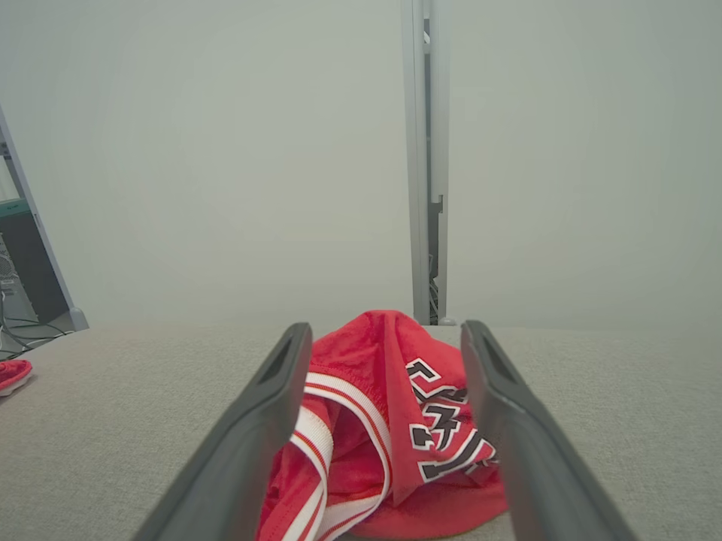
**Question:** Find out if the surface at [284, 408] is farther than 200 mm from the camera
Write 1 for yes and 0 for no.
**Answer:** 0

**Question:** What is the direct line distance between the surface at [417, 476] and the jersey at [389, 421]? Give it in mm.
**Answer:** 40 mm.

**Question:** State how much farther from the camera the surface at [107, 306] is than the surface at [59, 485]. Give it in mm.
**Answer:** 767 mm.

